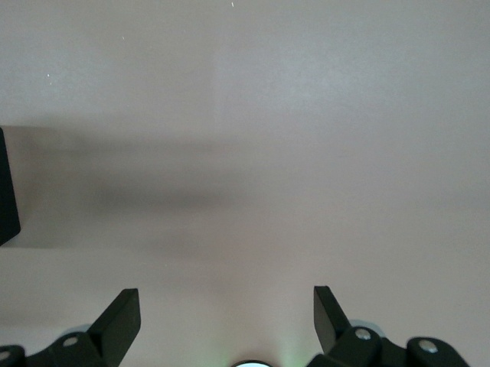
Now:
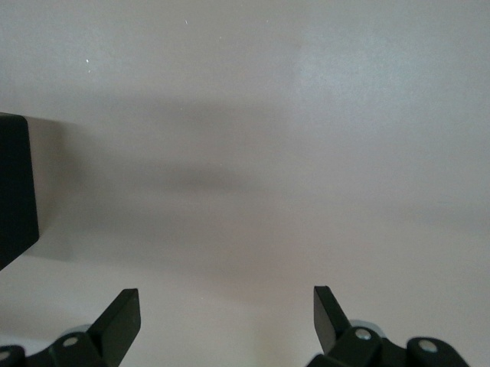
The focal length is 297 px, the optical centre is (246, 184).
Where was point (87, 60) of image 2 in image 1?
[48, 75]
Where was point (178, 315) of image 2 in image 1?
[148, 283]
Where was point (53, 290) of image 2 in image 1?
[37, 277]
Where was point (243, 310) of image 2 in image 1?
[202, 270]
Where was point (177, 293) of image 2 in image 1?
[145, 263]
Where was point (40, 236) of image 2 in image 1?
[21, 228]
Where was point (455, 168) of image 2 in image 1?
[347, 127]
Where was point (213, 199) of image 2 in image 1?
[163, 176]
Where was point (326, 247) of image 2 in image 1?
[260, 204]
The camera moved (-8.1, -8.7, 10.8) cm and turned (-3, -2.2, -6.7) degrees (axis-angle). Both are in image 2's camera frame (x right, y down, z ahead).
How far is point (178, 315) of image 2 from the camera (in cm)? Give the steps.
Same point in image 1: (148, 283)
Lens distortion: small
Corrected for the turn = (148, 283) rotated by (3, 2.2, 6.7) degrees = (152, 254)
Parallax in y = 254 - 315 = -61 px
Pixels from centre = 254 - 184 = 70 px
Depth = (focal length × move down - pixels from centre × move ahead) / parallax = (297 × (-8.7) - 70 × 10.8) / (-61) = (-2583.9 - 756) / (-61) = -3339.9 / (-61) = 54.8 cm
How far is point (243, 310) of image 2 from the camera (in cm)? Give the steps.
Same point in image 1: (202, 270)
Lens distortion: small
Corrected for the turn = (202, 270) rotated by (3, 2.2, 6.7) degrees = (205, 248)
Parallax in y = 248 - 310 = -62 px
Pixels from centre = 248 - 184 = 64 px
Depth = (focal length × move down - pixels from centre × move ahead) / parallax = (297 × (-8.7) - 64 × 10.8) / (-62) = (-2583.9 - 691.2) / (-62) = -3275.1 / (-62) = 52.8 cm
